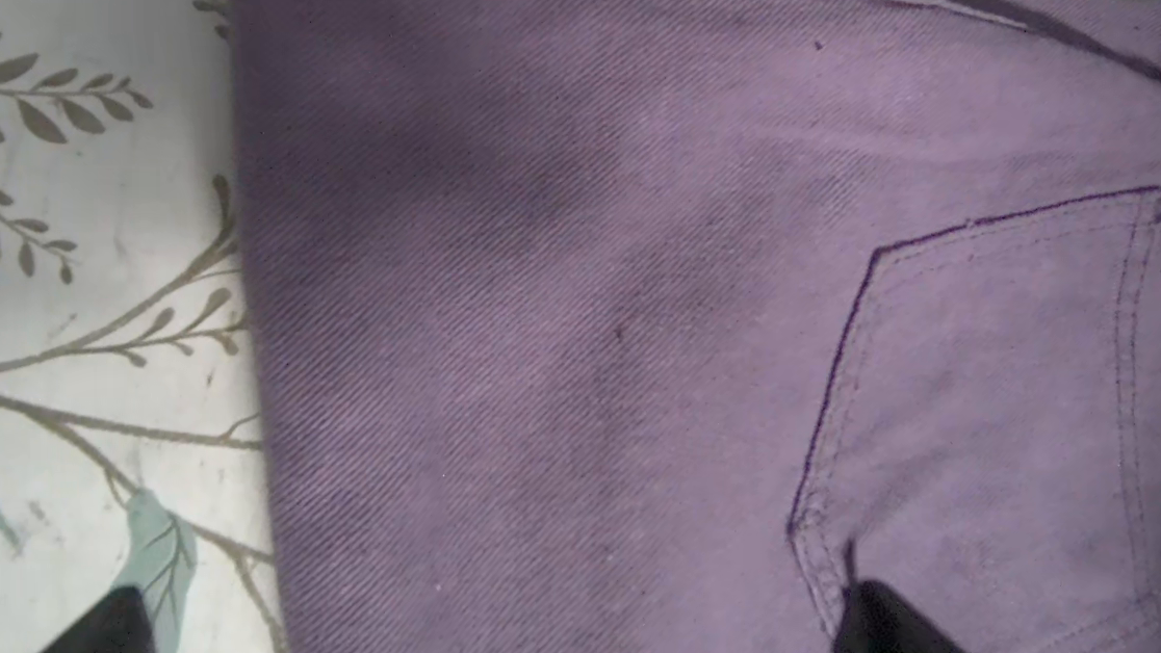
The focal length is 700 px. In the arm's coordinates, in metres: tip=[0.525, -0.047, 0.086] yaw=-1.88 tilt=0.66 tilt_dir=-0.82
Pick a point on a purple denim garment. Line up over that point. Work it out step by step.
Purple denim garment: pixel (739, 260)
Spot straight below the gripper: (400, 521)
Gap right in the image ≈ 0.077 m
Gap up in the image ≈ 0.050 m
Image right, in the arm's axes = (cos(yaw), sin(yaw)) = (cos(-1.88), sin(-1.88)) = (-0.304, -0.953)
Image up, in the arm's axes = (-sin(yaw), cos(yaw)) = (0.953, -0.304)
Move = gap right × image right + gap up × image up = 0.077 × (-0.304, -0.953) + 0.050 × (0.953, -0.304) = (0.024, -0.089) m
New position = tip + move = (0.525, -0.047) + (0.024, -0.089) = (0.549, -0.136) m
Length of the move = √(0.024² + (-0.089)²) = 0.092 m
Lined up before moving (within 0.02 m)? 0.092 ≥ 0.02, so no
